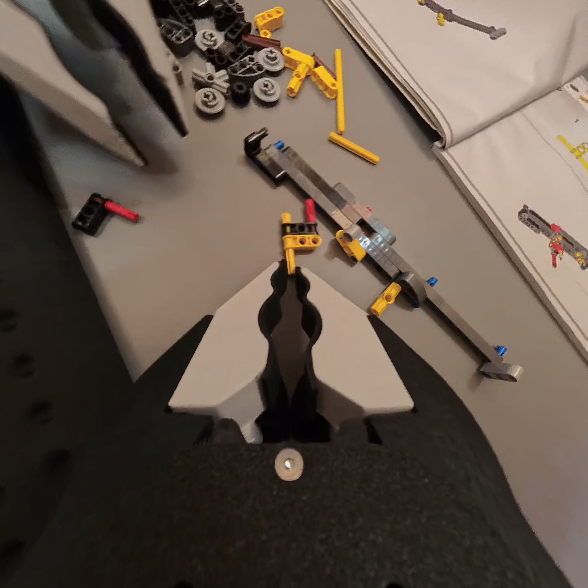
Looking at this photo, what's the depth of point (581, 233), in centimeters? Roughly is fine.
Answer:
20 cm
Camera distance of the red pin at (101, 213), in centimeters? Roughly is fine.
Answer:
14 cm
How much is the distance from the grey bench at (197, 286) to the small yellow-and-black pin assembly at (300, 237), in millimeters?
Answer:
67 mm
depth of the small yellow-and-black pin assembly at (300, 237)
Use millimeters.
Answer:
149 mm
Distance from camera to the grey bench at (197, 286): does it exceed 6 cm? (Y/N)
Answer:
Y
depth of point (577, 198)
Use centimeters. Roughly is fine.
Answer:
20 cm
